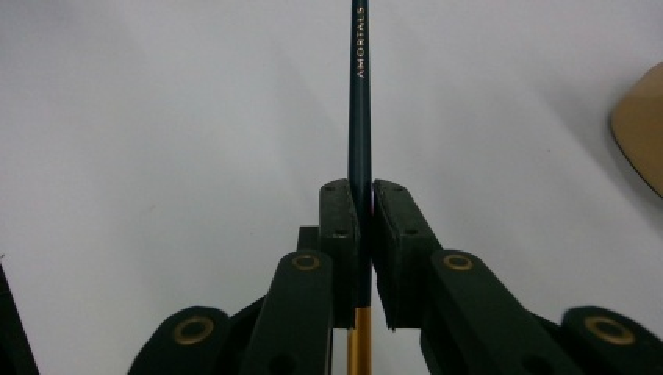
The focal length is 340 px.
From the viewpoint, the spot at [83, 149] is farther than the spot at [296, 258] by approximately 4.2 in.
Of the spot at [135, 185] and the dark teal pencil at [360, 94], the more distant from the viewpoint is the spot at [135, 185].
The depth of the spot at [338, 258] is 2.9 in.
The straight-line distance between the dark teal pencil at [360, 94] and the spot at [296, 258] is 1.9 in.
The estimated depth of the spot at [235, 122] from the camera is 7.2 in.
